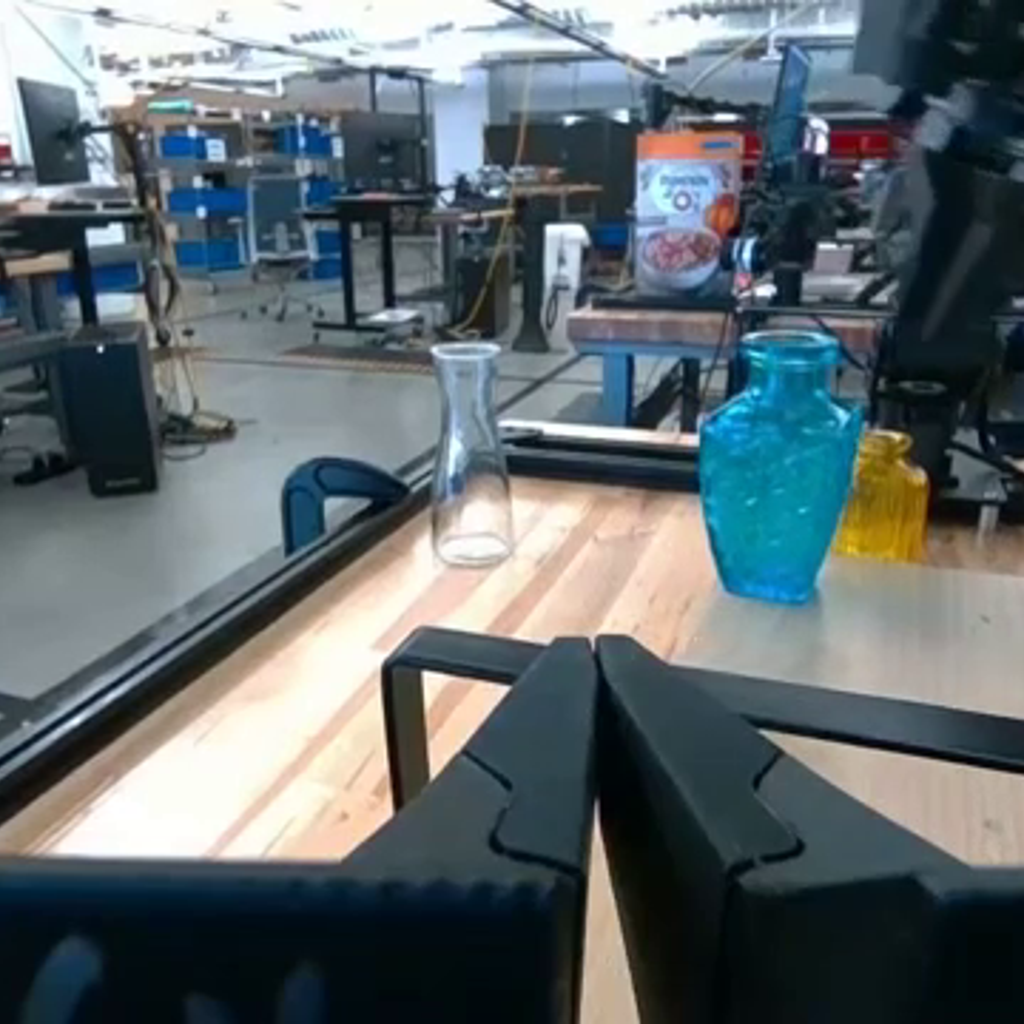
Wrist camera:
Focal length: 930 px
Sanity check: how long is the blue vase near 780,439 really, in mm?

Best guess, 132 millimeters.

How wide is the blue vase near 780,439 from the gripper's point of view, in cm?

I'd estimate 7.3 centimeters.

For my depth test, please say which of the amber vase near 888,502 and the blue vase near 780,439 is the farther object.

The amber vase lies farther out.

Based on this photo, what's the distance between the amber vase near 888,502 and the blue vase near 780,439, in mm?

Just about 162 millimeters.

